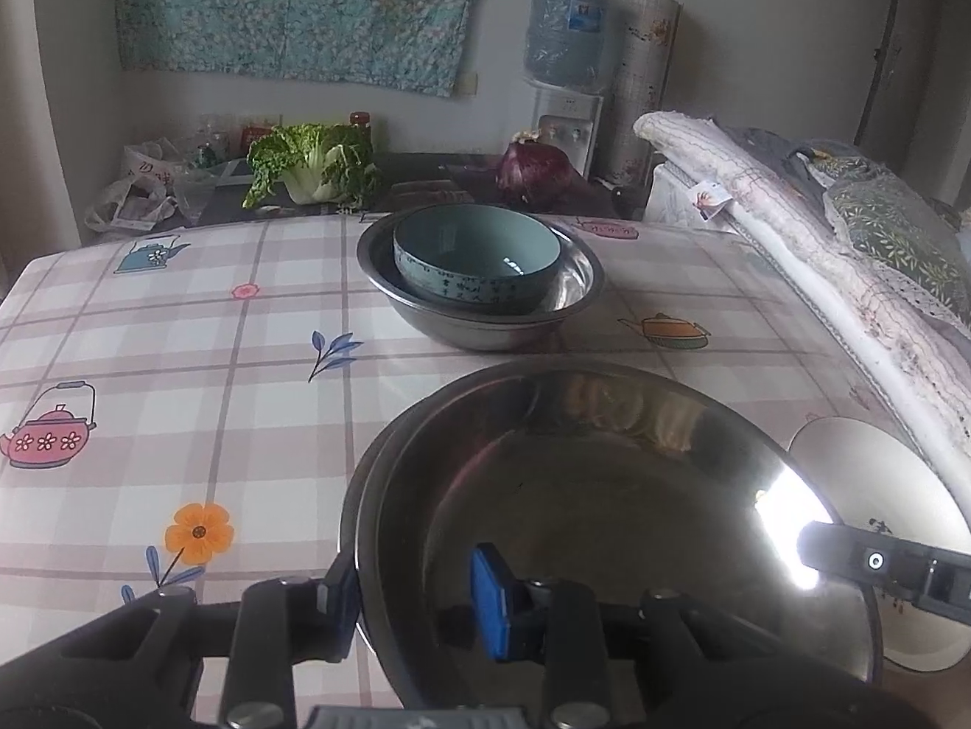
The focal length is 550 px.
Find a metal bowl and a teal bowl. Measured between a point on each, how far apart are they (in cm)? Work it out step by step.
Metal bowl: pixel (612, 478), depth: about 20.4 cm
Teal bowl: pixel (477, 256), depth: about 38.6 cm
Offset in the image plane: about 14.8 cm
Depth offset = 38.6 - 20.4 = 18.2 cm
Total distance = sqrt(offset in the image plane^2 + depth offset^2) = sqrt(14.8^2 + 18.2^2) = 23.5 cm
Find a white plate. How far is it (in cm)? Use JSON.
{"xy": [874, 482], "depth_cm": 27.6}
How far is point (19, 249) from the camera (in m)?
1.334
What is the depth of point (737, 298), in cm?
44.2
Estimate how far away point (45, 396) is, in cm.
31.3
